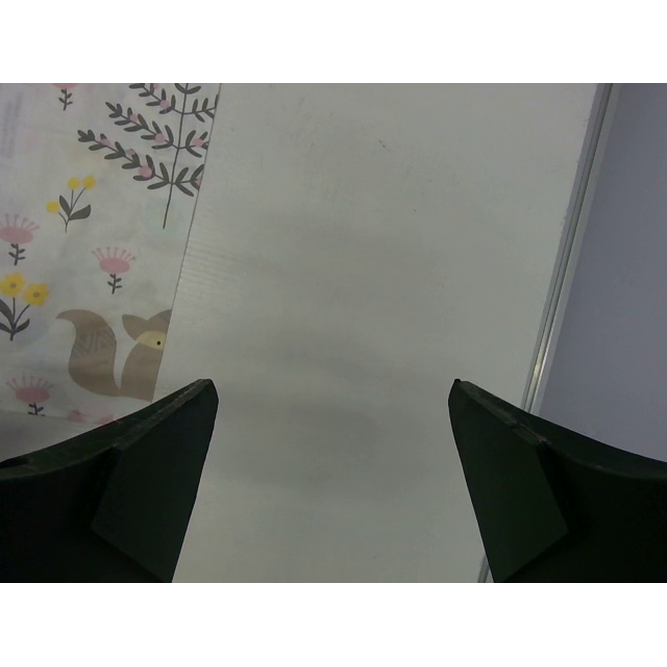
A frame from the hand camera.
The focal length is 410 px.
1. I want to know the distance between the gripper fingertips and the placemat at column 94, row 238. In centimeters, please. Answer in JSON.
{"answer_cm": 19.9}
